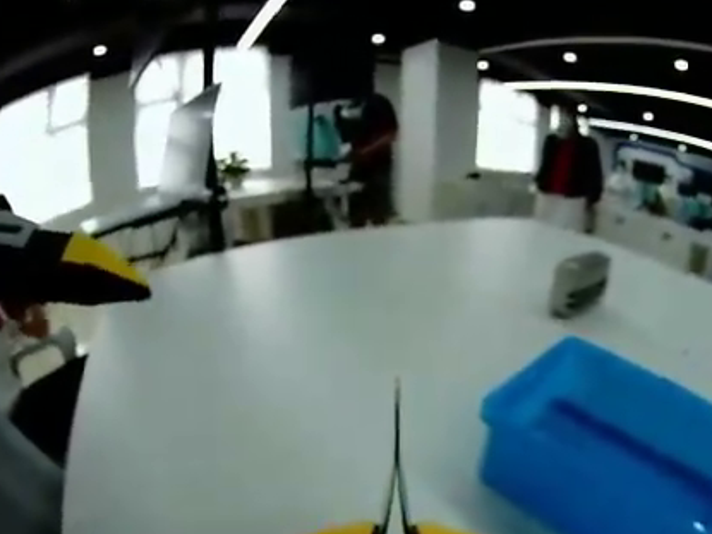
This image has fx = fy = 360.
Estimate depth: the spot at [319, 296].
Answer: 0.45 meters.
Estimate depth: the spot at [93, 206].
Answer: 3.37 meters.
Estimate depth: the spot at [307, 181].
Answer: 1.86 meters.
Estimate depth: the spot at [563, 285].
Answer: 0.36 meters.
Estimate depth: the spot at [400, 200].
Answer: 4.73 meters.
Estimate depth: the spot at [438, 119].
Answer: 3.91 meters.
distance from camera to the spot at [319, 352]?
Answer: 0.32 meters.
